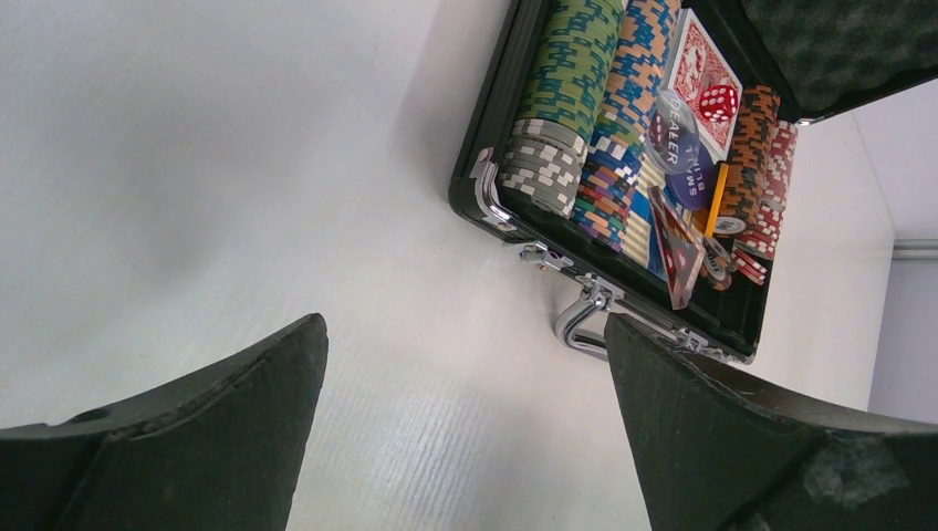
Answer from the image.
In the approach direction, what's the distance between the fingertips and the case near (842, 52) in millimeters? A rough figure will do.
258 millimetres
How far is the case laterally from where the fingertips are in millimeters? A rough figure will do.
Right by 274 millimetres
